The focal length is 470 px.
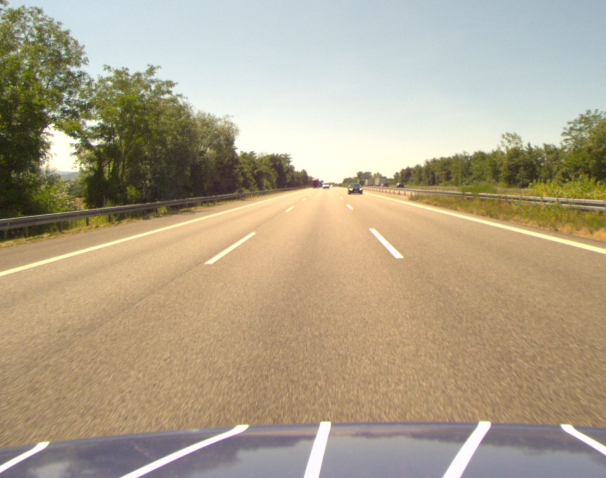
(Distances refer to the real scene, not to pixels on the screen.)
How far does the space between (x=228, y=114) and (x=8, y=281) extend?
153 ft

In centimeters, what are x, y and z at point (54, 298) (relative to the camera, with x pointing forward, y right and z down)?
(768, -384, 88)

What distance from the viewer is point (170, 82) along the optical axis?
30.2m

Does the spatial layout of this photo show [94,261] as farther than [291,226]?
No

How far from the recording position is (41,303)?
24.2ft

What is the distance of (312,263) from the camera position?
9.80 meters

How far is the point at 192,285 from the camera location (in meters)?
8.11

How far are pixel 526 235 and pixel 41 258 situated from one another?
499 inches

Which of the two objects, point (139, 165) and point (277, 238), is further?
point (139, 165)

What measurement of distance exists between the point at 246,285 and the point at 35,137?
57.1ft

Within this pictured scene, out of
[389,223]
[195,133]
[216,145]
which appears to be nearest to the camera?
[389,223]

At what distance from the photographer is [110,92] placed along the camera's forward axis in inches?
1216

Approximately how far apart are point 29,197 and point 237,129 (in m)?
34.9

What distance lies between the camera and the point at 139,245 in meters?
14.1

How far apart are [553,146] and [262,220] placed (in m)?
59.3

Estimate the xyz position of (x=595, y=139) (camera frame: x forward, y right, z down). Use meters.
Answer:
(48.87, 32.06, -10.84)

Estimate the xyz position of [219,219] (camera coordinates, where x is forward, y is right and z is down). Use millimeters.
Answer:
(23512, -4046, -1062)

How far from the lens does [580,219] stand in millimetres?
13013

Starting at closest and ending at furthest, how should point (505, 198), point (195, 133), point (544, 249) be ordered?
point (544, 249)
point (505, 198)
point (195, 133)

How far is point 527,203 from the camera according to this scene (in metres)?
18.0

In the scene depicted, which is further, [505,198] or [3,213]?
[505,198]

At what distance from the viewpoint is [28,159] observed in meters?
20.6

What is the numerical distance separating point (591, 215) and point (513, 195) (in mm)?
6129
